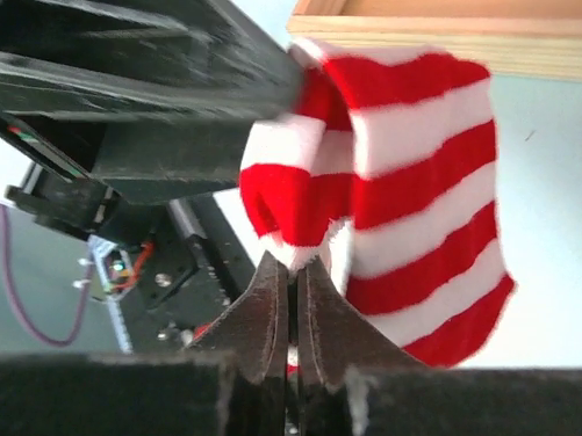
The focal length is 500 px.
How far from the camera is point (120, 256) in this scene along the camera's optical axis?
1.866 ft

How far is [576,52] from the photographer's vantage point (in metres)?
0.330

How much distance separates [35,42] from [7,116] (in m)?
0.023

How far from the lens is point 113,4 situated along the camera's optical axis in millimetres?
128

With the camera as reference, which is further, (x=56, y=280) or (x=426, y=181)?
(x=56, y=280)

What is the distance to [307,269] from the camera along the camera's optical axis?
0.121 meters

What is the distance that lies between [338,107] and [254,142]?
23 millimetres

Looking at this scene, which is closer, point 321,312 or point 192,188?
point 321,312

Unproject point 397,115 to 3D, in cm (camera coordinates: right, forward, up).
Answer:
(2.6, 12.0, 2.5)

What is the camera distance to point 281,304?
0.100 meters

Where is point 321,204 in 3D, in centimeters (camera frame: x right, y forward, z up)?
(0.7, 12.2, 0.3)

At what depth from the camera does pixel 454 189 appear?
0.470ft

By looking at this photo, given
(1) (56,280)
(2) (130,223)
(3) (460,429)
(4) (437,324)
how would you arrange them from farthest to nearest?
(1) (56,280) > (2) (130,223) > (4) (437,324) > (3) (460,429)

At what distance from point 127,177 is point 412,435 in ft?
0.470

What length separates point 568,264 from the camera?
32.0 cm

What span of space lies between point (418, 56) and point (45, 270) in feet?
2.069

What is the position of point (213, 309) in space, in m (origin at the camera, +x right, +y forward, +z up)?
(-0.072, 0.468, -0.084)

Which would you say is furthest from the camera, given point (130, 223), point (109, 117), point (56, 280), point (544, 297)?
point (56, 280)

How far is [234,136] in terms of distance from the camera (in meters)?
0.150

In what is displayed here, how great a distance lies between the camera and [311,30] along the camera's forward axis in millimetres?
463

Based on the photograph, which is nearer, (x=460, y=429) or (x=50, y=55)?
(x=460, y=429)

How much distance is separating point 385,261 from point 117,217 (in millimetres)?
424

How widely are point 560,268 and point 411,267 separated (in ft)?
0.772
